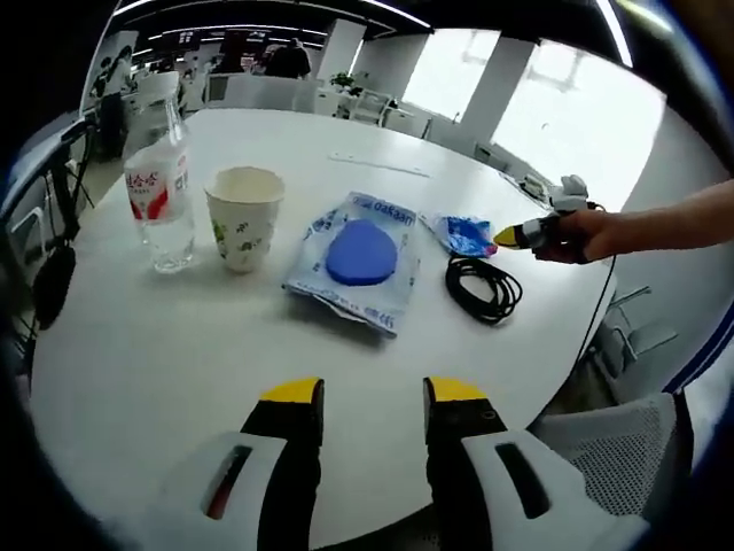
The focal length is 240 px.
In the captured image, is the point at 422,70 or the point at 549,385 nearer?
the point at 549,385

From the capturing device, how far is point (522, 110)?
198.5 cm

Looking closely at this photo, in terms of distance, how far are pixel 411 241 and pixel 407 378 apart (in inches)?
7.13

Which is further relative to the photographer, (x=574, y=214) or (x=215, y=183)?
(x=574, y=214)

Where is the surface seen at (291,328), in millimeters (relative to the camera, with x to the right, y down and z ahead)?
(-67, 45, 186)

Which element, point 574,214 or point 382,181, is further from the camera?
point 382,181

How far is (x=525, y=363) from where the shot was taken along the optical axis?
240mm

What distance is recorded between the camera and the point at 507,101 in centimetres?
210.1

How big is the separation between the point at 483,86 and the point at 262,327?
367.8 cm

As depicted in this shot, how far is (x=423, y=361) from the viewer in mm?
205

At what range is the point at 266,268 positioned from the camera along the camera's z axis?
0.722ft

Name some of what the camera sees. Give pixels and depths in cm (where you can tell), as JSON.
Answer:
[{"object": "small crinkled blue plastic packet", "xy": [465, 234], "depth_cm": 39.0}, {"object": "round table", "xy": [149, 379]}, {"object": "red label", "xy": [162, 189]}, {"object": "coiled black cable", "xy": [484, 288]}]

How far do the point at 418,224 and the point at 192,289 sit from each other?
0.331 meters

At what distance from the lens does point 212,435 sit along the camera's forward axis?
0.342 ft

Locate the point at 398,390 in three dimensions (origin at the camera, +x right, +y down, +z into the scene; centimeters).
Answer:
(1.9, 9.3, 17.6)

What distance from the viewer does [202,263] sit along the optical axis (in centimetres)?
19.4

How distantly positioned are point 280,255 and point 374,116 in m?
3.560

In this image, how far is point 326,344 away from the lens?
7.33 inches
